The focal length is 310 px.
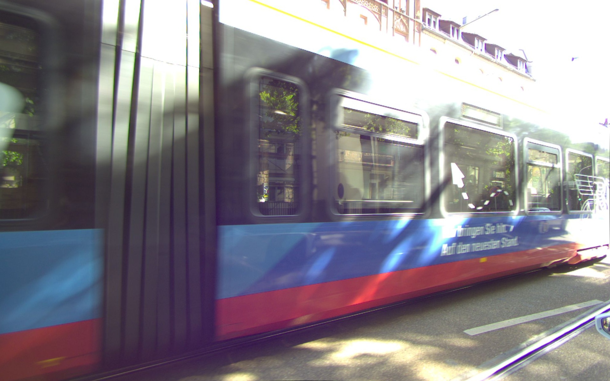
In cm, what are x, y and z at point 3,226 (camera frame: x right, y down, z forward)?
(-171, 18, 177)

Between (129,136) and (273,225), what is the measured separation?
1.31 meters

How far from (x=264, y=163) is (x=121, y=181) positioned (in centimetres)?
113

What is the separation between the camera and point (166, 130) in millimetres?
2235

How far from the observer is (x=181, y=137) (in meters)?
2.31

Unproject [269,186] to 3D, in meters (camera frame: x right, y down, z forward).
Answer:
(-0.34, -0.06, 2.83)

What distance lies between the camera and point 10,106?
180 cm

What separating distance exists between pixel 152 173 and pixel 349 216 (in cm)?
181

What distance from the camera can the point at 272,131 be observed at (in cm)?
281

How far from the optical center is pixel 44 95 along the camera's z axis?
6.14 feet

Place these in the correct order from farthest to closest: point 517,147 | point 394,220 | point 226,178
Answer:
1. point 517,147
2. point 394,220
3. point 226,178

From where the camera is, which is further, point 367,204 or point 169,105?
point 367,204

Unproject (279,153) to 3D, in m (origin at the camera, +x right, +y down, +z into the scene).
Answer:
(-0.26, -0.35, 2.90)

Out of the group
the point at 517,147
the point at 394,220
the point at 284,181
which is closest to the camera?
the point at 284,181

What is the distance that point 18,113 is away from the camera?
1.79 meters

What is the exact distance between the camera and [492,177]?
9.39m

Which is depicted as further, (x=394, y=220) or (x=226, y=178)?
(x=394, y=220)

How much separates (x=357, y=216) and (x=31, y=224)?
8.36ft

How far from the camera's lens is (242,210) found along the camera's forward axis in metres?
2.73

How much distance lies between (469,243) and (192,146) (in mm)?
3916

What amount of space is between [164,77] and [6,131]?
3.20 feet

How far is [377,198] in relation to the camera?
11.1 feet

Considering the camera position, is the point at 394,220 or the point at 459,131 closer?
the point at 394,220
